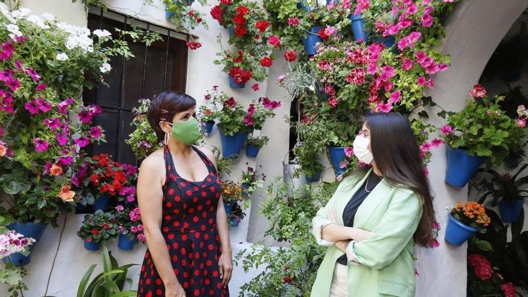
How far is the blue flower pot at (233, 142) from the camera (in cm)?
285.5
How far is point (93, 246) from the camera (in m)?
2.27
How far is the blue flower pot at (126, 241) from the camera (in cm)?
238.9
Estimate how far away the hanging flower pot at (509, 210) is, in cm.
347.5
